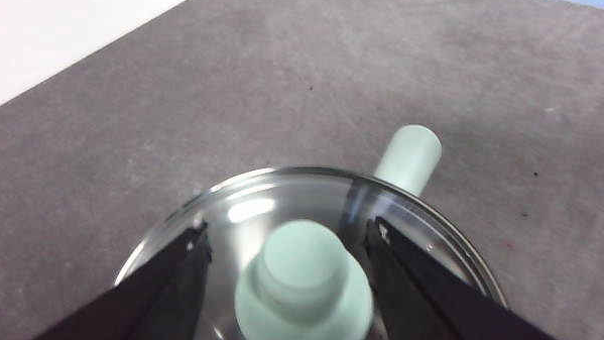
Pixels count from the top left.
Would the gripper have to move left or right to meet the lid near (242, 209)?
Left
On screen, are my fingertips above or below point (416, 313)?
Above
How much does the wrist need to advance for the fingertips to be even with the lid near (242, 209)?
About 9.3 cm
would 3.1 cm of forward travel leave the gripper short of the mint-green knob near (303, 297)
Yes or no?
No
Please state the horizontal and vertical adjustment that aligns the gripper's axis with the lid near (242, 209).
2.4 cm left, then 4.9 cm down
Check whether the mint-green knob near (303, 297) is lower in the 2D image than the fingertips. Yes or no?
Yes
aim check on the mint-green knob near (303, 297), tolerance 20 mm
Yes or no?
No
